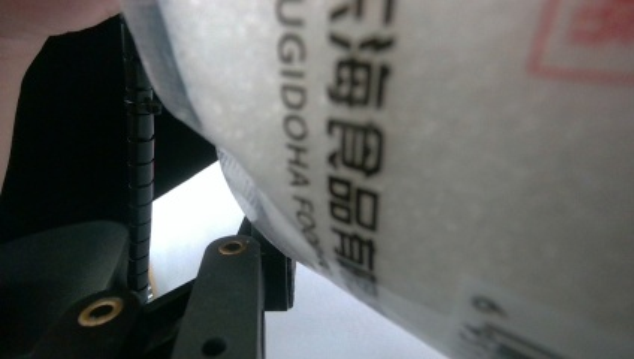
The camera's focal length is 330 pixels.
**What's the camera's distance to point (349,314)? Roughly is fine. Tell me briefly.**
I'd estimate 20 centimetres.

**Point (256,256) is it farther from camera than point (160,234)? True or false?**
False

**What's the depth of point (334,287) in this frame? Roughly is fine. Tell me briefly.**
It's 21 centimetres away.

**Distance, point (256,256) to point (365,316)? Roughly is fine. Tell me briefly.**
Close to 13 centimetres.

**Looking at this photo, what's the depth of point (293,325)? Roughly is fine. Tell me briefly.**
Point (293,325) sits about 20 centimetres away.

**What's the distance to point (277,296) from the camera position? Roughly is fine. Tell me briefly.**
I'd say 9 centimetres.

**Find the depth of point (365,316). Roughly is fine. Tell me briefly.**
The depth is 19 centimetres.

